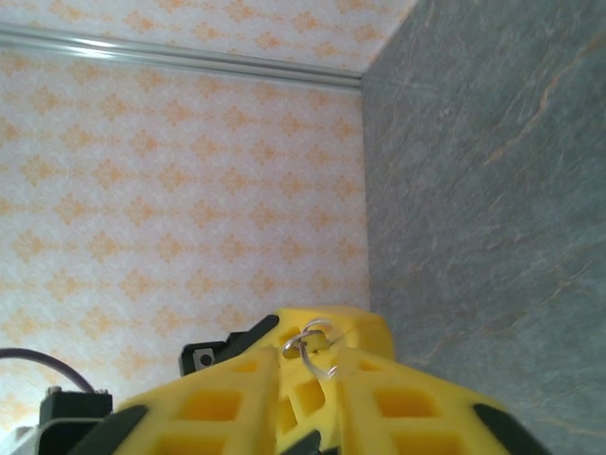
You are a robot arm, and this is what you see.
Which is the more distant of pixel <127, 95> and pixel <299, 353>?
Pixel <127, 95>
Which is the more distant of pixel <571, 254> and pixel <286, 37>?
Pixel <286, 37>
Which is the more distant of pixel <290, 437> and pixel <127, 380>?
Pixel <127, 380>
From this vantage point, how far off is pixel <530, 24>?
Approx. 38.7 cm
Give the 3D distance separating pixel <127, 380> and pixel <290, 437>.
Approx. 68.4 cm
